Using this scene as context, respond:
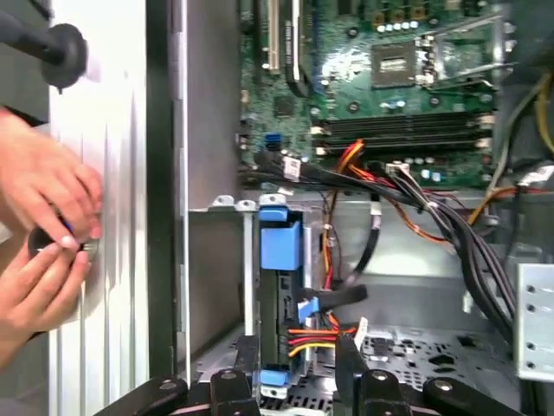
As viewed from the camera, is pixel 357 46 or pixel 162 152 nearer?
pixel 162 152

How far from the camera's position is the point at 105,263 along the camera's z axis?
1.464 ft

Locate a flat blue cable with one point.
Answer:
(310,308)

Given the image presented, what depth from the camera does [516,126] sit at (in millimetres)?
303

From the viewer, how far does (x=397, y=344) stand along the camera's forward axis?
1.070 ft

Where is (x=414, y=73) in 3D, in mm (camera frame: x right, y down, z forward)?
(132, -131, 323)

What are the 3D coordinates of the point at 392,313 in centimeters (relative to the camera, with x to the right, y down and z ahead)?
(12.0, 10.4, 34.9)

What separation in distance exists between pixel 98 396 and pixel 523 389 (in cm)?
47.7

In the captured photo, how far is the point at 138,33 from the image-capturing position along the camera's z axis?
0.427 meters

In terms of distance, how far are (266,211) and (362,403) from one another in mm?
133

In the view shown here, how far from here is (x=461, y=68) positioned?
12.18 inches

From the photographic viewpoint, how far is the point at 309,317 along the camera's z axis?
0.741ft

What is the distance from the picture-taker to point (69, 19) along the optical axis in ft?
1.488

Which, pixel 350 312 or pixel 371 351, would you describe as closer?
pixel 371 351

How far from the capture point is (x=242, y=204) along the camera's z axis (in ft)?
0.735

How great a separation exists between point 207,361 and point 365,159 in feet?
0.749

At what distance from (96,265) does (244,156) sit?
0.253 meters

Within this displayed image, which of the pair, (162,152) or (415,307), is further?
(415,307)
